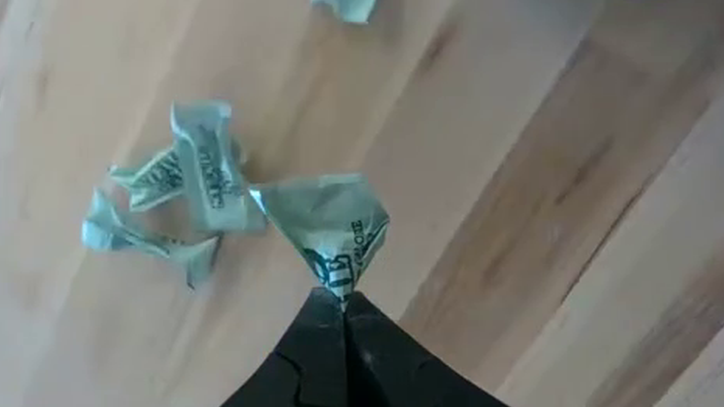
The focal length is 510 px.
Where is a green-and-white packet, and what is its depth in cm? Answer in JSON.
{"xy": [112, 233], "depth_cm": 20.7}
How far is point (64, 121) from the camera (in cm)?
22.8
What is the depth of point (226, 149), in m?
0.185
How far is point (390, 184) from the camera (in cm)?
19.0
